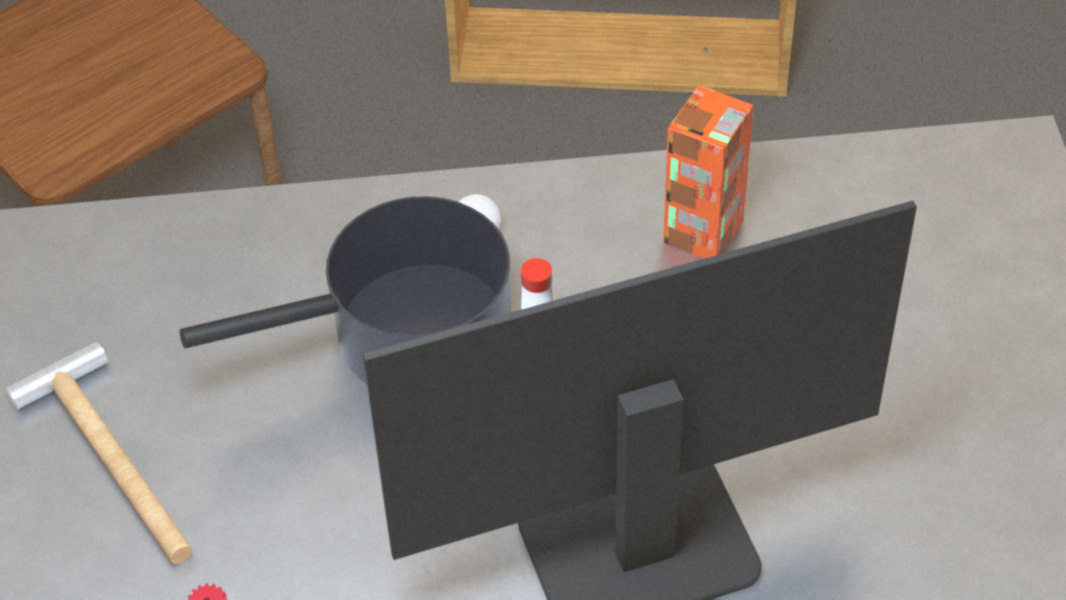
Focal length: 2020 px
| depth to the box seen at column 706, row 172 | 2.22 metres |
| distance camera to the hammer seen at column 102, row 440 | 2.16 metres |
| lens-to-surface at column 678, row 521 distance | 2.09 metres |
